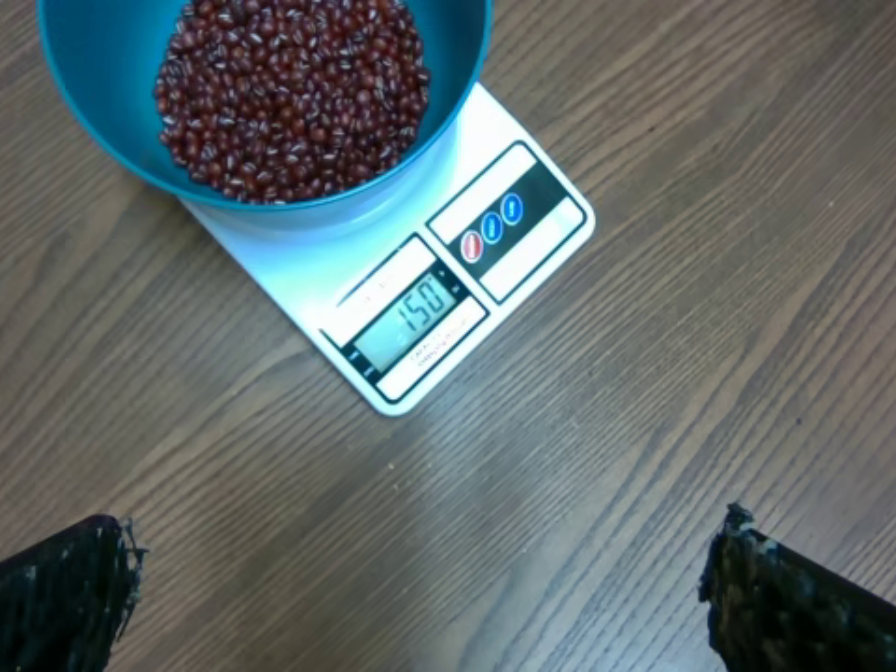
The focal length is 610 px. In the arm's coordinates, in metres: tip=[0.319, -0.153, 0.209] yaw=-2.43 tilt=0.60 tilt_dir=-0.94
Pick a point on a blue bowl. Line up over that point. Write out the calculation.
Blue bowl: at (107, 36)
Spot straight below the gripper: (399, 462)
Error right in the image ≈ -0.125 m
Error up in the image ≈ 0.175 m
Image right, in the arm's axes = (cos(yaw), sin(yaw)) = (cos(-2.43), sin(-2.43)) = (-0.757, -0.653)
Image up, in the arm's axes = (-sin(yaw), cos(yaw)) = (0.653, -0.757)
Move = error right × image right + error up × image up = -0.125 × (-0.757, -0.653) + 0.175 × (0.653, -0.757) = (0.209, -0.051) m
Target = tip + move = (0.319, -0.153) + (0.209, -0.051) = (0.528, -0.204) m
Length of the move = √(0.209² + (-0.051)²) = 0.215 m
Lined up already (within 0.02 m)? 0.215 ≥ 0.02, so no
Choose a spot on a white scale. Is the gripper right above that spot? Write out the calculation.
White scale: at (420, 258)
Spot straight below the gripper: (399, 462)
Error right in the image ≈ 0.008 m
Error up in the image ≈ 0.100 m
Image right, in the arm's axes = (cos(yaw), sin(yaw)) = (cos(-2.43), sin(-2.43)) = (-0.757, -0.653)
Image up, in the arm's axes = (-sin(yaw), cos(yaw)) = (0.653, -0.757)
Move = error right × image right + error up × image up = 0.008 × (-0.757, -0.653) + 0.100 × (0.653, -0.757) = (0.059, -0.081) m
Target = tip + move = (0.319, -0.153) + (0.059, -0.081) = (0.378, -0.234) m
Length of the move = √(0.059² + (-0.081)²) = 0.100 m
Lined up (within 0.02 m)? 0.100 ≥ 0.02, so no
